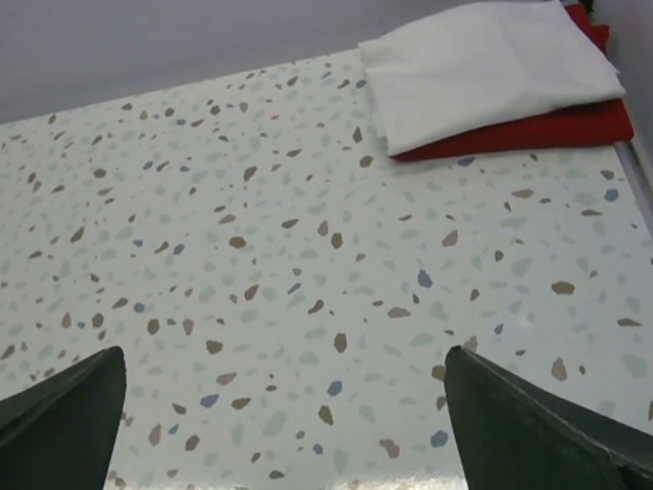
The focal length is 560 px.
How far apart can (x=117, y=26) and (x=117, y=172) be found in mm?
203

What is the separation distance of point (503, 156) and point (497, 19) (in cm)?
16.5

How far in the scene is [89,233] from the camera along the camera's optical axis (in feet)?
2.198

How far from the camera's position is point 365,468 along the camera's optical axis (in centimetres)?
45.0

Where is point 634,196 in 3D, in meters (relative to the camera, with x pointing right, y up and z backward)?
(0.295, 0.046, -0.554)

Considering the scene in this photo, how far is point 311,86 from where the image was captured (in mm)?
745

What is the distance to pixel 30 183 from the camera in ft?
2.456

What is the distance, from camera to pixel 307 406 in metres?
0.490

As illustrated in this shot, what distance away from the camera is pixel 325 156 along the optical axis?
66.4 cm

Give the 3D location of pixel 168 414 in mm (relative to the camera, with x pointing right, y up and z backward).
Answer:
(-151, -162, -509)

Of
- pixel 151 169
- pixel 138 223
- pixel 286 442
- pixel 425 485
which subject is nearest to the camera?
pixel 425 485

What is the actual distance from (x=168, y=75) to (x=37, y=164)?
0.750 feet

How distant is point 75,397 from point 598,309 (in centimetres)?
48.4

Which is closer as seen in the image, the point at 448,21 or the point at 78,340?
the point at 78,340

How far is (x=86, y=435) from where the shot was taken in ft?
0.368

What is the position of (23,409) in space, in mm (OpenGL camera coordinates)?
(-53, -28, -91)

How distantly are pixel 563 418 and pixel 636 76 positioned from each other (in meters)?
0.643

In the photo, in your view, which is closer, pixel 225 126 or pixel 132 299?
pixel 132 299

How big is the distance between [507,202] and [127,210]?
0.443m

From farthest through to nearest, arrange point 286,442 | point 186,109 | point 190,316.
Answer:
point 186,109 > point 190,316 > point 286,442

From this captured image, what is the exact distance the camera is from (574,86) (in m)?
0.582

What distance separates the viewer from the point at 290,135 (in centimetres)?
69.8

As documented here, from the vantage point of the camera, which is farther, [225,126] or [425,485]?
[225,126]
